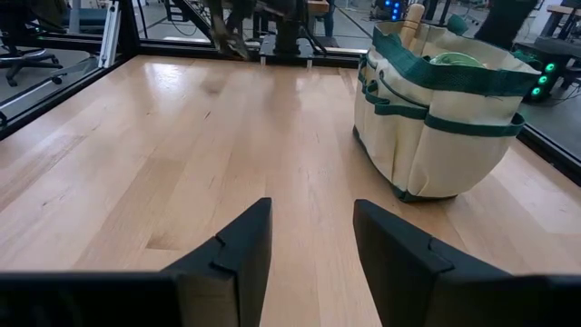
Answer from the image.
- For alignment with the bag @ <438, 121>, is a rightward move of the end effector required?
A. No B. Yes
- B. Yes
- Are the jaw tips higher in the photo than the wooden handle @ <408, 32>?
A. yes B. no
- B. no
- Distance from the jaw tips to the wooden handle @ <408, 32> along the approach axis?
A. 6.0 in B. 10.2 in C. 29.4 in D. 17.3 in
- B. 10.2 in
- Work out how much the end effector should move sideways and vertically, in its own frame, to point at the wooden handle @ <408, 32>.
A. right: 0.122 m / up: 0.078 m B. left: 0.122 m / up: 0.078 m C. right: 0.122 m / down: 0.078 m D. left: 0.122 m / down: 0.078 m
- A. right: 0.122 m / up: 0.078 m
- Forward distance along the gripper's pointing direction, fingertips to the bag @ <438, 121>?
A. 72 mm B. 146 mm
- B. 146 mm
